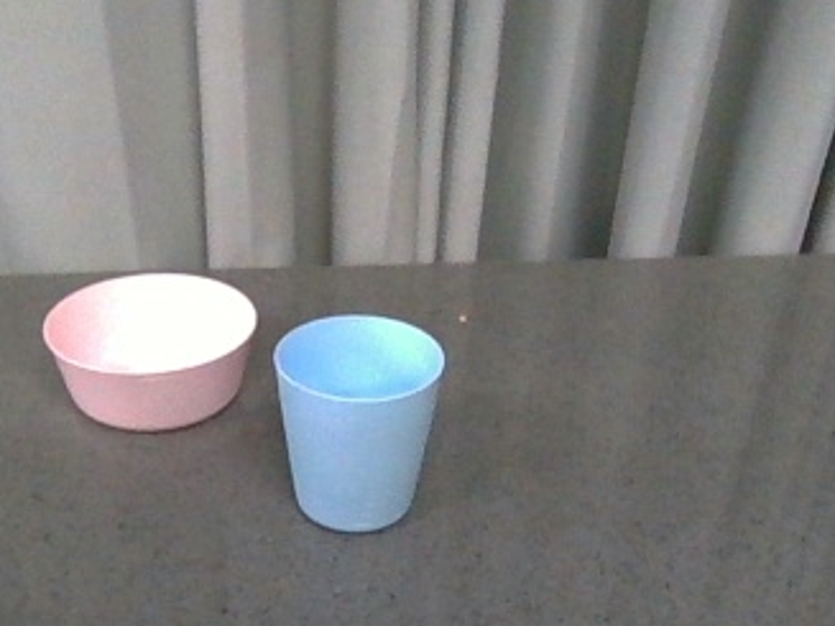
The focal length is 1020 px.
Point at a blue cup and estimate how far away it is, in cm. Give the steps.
Location: (356, 374)
Edge pixels: (352, 314), (383, 527)
Apparent span = sqrt((383 - 352)^2 + (527 - 314)^2) = 215 px
Real span: about 10.5 cm
Depth = focal length * real span / apparent span = 1020 * 10.5 / 215 = 49.8 cm
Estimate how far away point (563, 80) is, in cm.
68.6
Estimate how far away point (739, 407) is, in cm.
58.1
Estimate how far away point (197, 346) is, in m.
0.625
